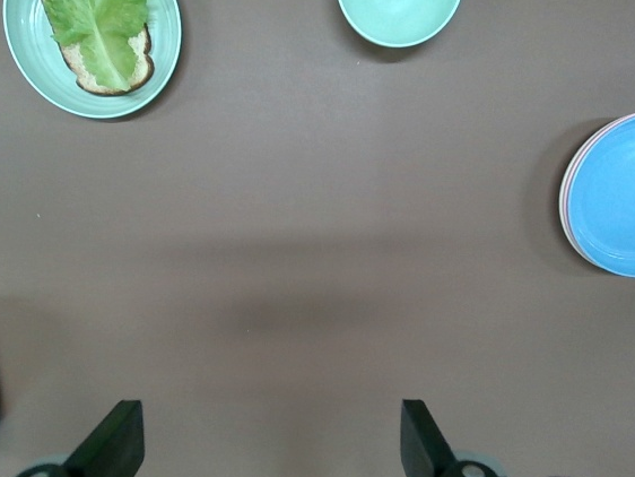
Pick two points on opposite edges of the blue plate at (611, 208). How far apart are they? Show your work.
Real size ≈ 17.6 cm
Edges: (612, 127), (612, 271)
Size in the image = 271 − 127 = 144 px
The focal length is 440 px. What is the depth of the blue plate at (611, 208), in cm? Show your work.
Distance = focal length × real size ÷ size in the image = 440 × 17.6 ÷ 144 = 53.8 cm
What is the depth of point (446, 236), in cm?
55.9
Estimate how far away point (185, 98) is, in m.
0.526
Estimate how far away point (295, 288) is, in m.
0.574
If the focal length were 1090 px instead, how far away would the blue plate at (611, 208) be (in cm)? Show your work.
Distance = focal length × real size ÷ size in the image = 1090 × 17.6 ÷ 144 = 133.2 cm
